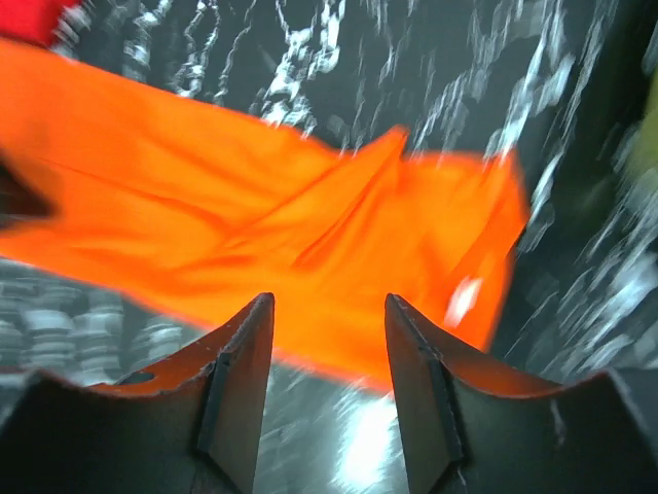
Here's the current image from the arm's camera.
> In image terms, is the cloth near (195,208) left of the end effector?
yes
> 10 cm forward along the gripper axis — would that still leave it short of the cloth near (195,208)?
yes
